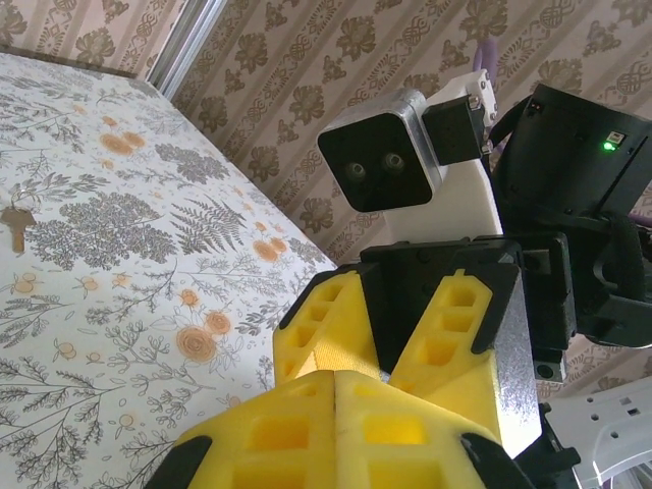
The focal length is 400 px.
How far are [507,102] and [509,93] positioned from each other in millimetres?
13

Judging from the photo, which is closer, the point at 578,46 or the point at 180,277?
the point at 180,277

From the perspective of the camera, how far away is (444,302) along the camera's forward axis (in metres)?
0.13

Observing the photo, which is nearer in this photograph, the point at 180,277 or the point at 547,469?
the point at 547,469

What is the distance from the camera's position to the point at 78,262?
0.35 meters

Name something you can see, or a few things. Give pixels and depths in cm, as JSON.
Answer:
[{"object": "counter", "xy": [122, 307], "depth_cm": 34.4}, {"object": "loose key", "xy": [14, 225], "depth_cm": 33.0}]

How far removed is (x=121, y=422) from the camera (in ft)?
0.91

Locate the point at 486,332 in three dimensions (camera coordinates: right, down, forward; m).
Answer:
(0.044, 0.025, 0.112)

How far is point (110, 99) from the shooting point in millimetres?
585

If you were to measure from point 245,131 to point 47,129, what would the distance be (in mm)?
354

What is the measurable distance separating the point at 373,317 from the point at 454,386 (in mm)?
69

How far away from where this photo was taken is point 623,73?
0.54m

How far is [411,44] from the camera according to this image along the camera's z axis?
0.62m

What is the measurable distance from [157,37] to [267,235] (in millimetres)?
426

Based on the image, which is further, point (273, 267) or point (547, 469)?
point (273, 267)

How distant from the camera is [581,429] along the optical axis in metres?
0.35

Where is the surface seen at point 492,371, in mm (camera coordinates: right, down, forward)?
(43, 33, 104)

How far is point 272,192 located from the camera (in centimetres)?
75.7
